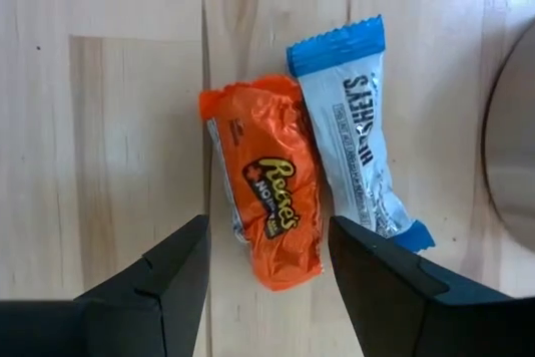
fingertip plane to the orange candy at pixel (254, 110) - 1.0 cm
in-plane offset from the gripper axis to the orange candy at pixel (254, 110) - left: 0.8 cm and up: 3.9 cm
